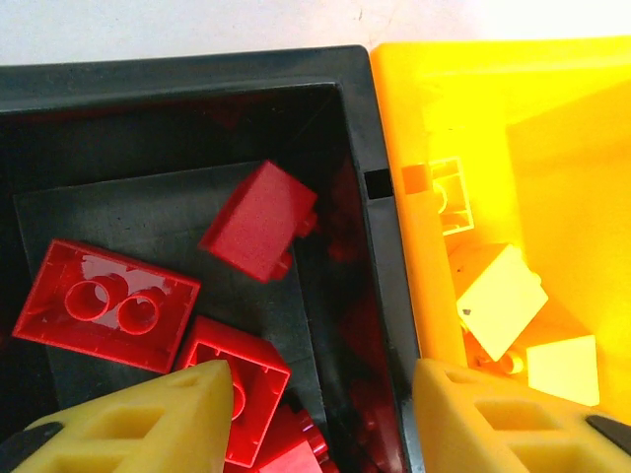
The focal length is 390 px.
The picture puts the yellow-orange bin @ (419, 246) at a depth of 10 cm.
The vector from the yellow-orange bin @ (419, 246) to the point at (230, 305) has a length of 9 cm.
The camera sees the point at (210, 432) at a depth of 8 cm.
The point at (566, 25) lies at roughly 22 cm from the camera.
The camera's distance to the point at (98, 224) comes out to 15 cm.
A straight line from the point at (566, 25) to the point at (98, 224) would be 26 cm long.
